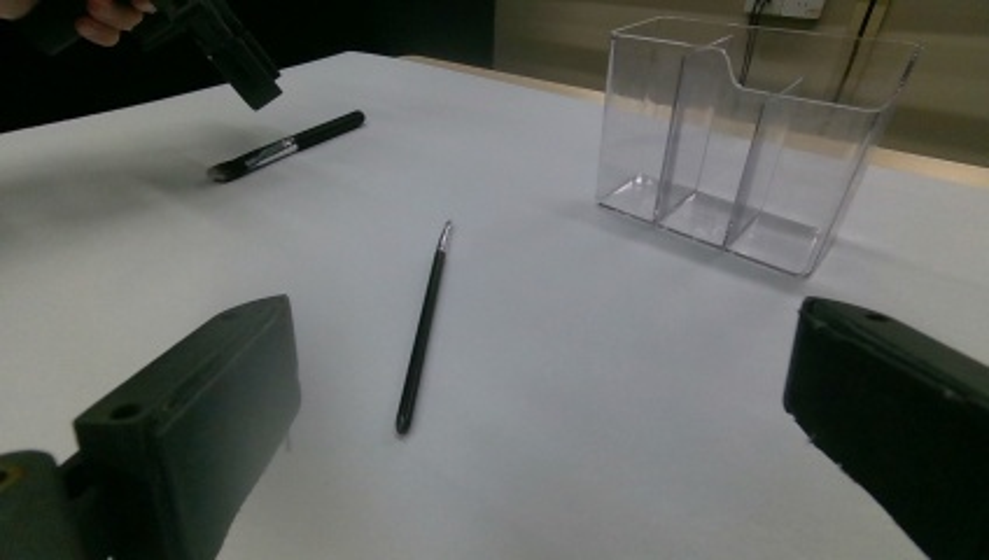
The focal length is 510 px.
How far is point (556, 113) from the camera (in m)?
0.455
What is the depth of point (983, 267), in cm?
25.8
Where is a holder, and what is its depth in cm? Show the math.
Pixel: (749, 108)
Opposite edges: (603, 131), (863, 160)
Size in the image = sqrt((863 - 603)^2 + (160 - 131)^2) = 262 px
Real size ≈ 12.4 cm
Distance = focal length * real size / size in the image = 510 * 12.4 / 262 = 24.1 cm
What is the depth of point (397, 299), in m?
0.248
